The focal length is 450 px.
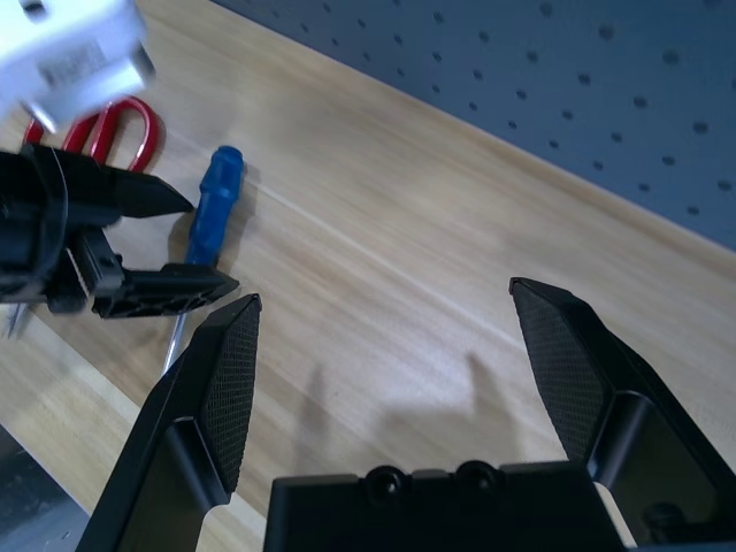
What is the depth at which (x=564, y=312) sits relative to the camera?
98 mm

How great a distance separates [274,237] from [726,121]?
0.202 m

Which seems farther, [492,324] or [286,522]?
[492,324]

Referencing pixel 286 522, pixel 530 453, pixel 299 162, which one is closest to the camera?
pixel 286 522

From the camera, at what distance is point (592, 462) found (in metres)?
0.085

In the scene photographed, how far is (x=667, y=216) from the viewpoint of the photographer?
218mm

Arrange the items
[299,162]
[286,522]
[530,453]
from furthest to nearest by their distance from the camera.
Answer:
[299,162]
[530,453]
[286,522]

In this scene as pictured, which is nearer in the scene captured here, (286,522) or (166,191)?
(286,522)

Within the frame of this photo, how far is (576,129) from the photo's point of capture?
0.208 metres

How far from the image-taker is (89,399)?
231 millimetres

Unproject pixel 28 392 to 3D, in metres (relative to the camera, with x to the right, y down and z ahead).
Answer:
(-0.175, 0.062, 0.235)

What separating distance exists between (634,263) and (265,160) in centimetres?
20.3

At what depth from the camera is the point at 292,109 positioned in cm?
27.1

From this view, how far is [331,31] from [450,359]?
19.3cm

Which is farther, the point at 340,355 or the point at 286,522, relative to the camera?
the point at 340,355

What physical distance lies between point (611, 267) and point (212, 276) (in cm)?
19.4

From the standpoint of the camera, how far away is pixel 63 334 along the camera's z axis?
24.3 cm

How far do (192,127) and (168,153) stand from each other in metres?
0.022

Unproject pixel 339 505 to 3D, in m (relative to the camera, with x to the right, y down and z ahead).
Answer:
(-0.003, 0.032, 0.062)

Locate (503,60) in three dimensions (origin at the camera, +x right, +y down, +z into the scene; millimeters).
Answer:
(63, -96, 200)

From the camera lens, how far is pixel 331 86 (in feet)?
0.894

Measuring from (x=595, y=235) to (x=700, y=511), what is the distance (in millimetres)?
182

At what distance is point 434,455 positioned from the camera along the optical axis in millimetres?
203
